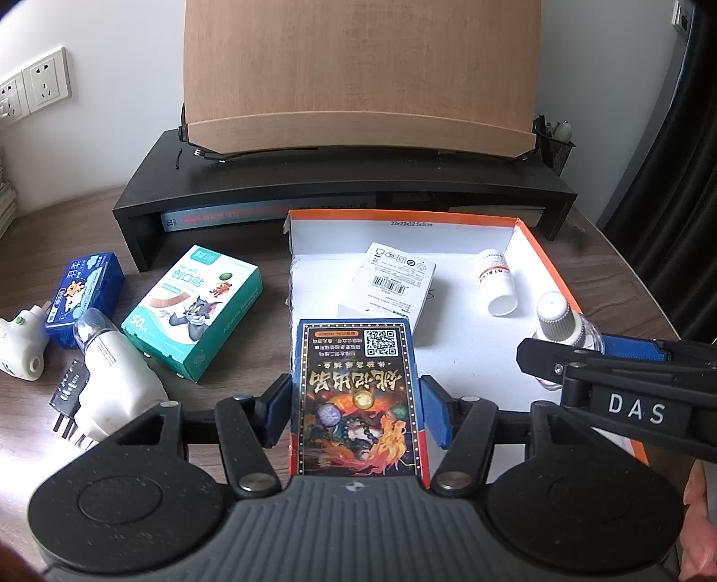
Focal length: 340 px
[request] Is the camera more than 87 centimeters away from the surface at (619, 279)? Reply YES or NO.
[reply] NO
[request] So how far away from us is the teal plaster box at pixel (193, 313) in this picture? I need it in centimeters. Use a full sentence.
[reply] The depth of the teal plaster box at pixel (193, 313) is 21.7 centimeters.
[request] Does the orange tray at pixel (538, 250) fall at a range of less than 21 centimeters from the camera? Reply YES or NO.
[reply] NO
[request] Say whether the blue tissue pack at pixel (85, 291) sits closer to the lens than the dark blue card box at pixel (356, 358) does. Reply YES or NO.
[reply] NO
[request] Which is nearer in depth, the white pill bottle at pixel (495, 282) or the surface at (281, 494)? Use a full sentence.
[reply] The nearer to the camera, of the white pill bottle at pixel (495, 282) and the surface at (281, 494), is the surface at (281, 494).
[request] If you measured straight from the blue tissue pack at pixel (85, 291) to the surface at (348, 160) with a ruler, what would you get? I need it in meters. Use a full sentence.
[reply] The direct distance between the blue tissue pack at pixel (85, 291) and the surface at (348, 160) works out to 0.267 meters.
